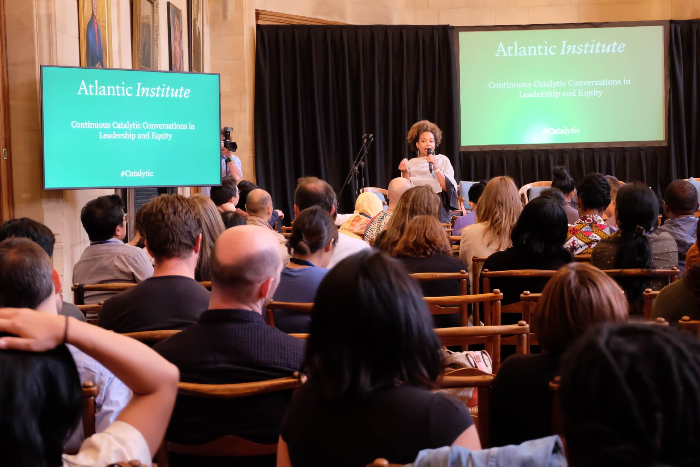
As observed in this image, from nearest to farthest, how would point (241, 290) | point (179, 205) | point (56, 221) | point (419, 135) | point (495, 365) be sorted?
point (241, 290)
point (495, 365)
point (179, 205)
point (56, 221)
point (419, 135)

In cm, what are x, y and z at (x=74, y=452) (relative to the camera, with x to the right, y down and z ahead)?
(-69, 55, 179)

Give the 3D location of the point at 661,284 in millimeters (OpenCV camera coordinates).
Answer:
(1430, 234, 3307)

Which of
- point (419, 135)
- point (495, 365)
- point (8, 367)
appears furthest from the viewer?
point (419, 135)

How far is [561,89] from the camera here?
32.9 feet

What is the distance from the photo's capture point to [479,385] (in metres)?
1.59

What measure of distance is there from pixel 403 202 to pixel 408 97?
6453 mm

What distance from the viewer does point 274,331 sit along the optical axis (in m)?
1.74

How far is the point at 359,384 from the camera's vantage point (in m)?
1.19

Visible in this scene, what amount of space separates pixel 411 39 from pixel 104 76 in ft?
18.8

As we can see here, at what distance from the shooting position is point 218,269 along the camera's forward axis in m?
1.88

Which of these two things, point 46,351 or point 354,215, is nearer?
point 46,351

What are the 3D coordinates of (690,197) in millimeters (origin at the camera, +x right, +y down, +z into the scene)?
(1971, -206, 4168)

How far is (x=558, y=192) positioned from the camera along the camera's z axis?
5051mm

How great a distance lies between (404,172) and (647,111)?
4205 millimetres

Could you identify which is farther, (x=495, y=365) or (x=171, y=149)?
(x=171, y=149)

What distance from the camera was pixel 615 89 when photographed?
9922mm

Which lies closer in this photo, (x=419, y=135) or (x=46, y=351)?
(x=46, y=351)

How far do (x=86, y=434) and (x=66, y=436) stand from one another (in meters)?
0.28

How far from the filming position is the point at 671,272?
3068mm

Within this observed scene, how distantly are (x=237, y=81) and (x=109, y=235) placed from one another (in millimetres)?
6568

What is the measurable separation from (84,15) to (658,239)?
174 inches

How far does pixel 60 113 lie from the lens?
16.8 feet
